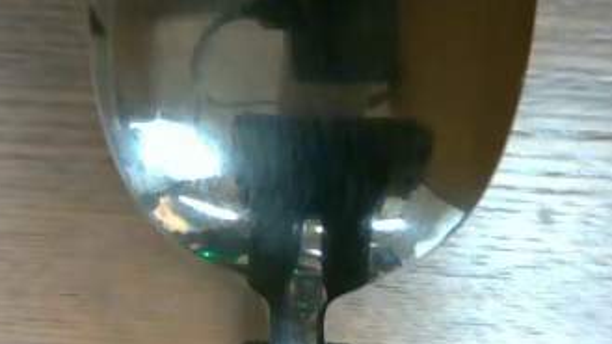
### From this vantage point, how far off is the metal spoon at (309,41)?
64 millimetres

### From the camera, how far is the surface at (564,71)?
80 millimetres

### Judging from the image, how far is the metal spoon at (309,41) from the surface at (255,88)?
8 millimetres

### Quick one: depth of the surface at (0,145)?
93 millimetres

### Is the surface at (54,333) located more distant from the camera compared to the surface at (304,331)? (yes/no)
yes

